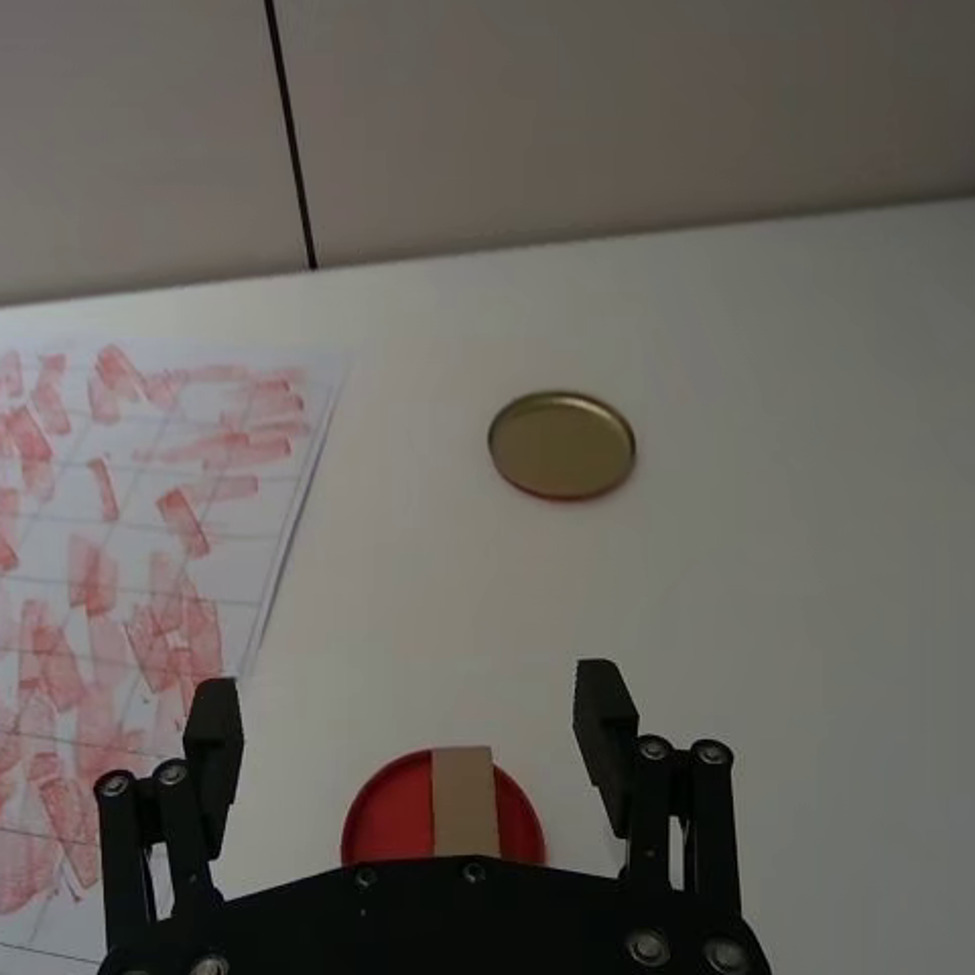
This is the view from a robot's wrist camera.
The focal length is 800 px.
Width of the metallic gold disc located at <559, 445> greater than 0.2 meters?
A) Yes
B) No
B
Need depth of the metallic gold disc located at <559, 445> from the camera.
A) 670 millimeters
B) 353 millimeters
B
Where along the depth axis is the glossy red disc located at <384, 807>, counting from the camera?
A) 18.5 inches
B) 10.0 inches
B
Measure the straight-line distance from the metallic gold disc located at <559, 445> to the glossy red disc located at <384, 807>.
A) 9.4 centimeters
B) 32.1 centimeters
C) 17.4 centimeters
C
